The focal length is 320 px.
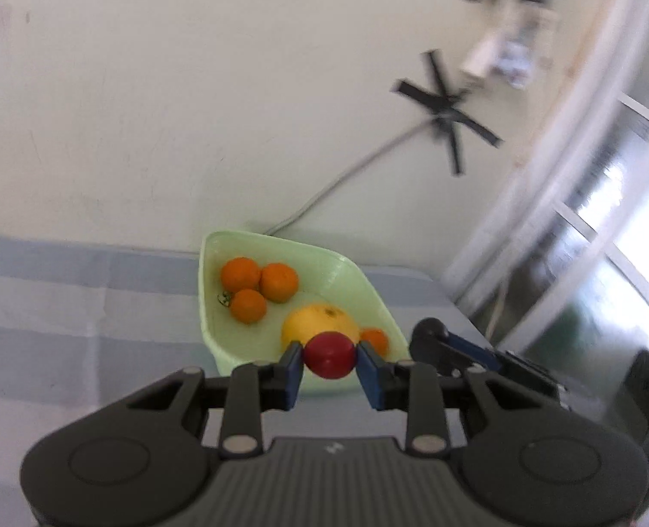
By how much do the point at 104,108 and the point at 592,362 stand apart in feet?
2.396

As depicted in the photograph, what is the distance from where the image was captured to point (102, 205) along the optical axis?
25.5 cm

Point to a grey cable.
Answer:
[348,171]

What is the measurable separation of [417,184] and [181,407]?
41.1 centimetres

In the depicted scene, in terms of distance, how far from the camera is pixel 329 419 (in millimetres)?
234

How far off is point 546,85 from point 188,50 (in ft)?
1.719

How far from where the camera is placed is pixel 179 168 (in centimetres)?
27.3

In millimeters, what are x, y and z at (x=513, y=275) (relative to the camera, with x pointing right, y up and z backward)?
(365, -20, -540)

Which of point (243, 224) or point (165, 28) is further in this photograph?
point (243, 224)

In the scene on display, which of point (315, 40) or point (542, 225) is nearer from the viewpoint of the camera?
point (315, 40)

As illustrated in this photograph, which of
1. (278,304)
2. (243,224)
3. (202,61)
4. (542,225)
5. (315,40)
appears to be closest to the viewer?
(202,61)

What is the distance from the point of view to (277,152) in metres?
0.308

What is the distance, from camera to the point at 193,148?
26.6 centimetres

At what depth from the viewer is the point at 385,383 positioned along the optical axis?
3.98 inches

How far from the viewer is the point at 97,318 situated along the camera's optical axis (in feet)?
0.686

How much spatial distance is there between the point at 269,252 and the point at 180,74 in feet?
0.659

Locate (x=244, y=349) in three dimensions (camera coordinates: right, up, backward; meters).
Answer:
(-0.067, -0.072, -0.256)

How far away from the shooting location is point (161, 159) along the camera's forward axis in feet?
0.847
